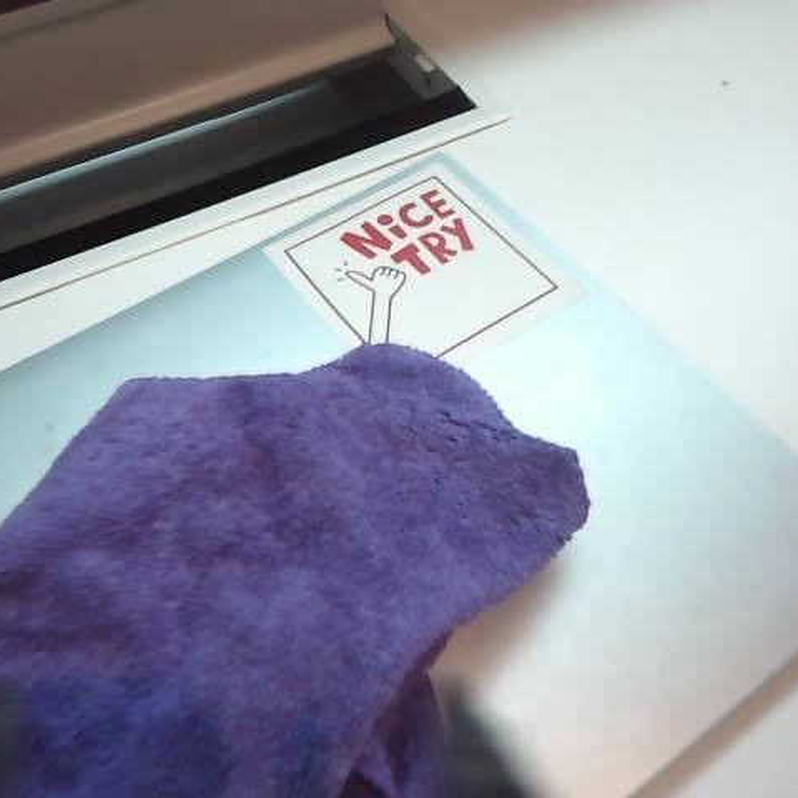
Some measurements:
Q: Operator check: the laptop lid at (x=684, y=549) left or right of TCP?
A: Right
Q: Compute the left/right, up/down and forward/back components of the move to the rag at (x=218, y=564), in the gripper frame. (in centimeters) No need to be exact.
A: 1 cm left / 5 cm down / 8 cm forward
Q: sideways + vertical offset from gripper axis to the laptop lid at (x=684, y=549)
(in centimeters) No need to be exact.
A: 13 cm right / 8 cm down
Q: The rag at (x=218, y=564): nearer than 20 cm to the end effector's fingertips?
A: Yes
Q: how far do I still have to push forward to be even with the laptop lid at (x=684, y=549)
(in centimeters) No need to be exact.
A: 12 cm
